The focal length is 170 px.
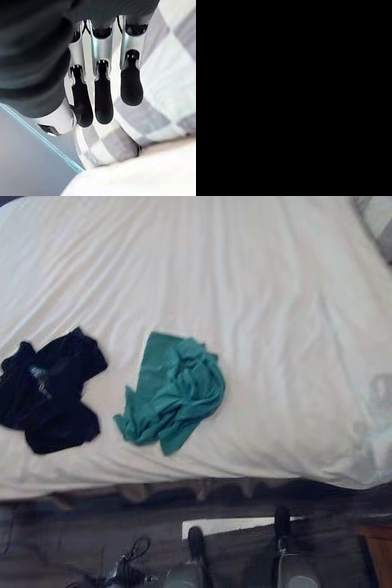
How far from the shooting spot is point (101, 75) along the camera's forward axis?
147 mm

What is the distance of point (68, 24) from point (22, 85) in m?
0.029

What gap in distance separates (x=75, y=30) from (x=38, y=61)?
6.0 cm

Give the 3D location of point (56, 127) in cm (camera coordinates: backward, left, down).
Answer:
(-10.7, 2.7, 1.9)

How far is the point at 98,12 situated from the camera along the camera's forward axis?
0.069 meters

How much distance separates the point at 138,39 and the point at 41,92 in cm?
8.5

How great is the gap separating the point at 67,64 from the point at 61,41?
16mm

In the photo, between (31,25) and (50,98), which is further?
(50,98)

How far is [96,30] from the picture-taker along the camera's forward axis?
0.130m

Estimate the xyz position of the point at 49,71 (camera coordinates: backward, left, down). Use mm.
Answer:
(-69, 20, -11)

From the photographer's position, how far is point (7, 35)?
4.9 centimetres

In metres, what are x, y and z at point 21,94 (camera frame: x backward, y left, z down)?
(-0.069, 0.032, -0.001)

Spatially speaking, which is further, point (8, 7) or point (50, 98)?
point (50, 98)

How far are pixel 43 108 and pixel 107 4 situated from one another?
0.051 m

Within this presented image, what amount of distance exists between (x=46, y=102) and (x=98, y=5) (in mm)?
44

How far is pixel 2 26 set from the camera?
46mm

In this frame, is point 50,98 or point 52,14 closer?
point 52,14

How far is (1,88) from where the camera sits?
68 mm

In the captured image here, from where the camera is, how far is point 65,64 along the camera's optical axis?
7.7 cm

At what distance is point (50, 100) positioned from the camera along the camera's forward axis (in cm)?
8.0

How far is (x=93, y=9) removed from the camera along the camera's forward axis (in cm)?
6.7
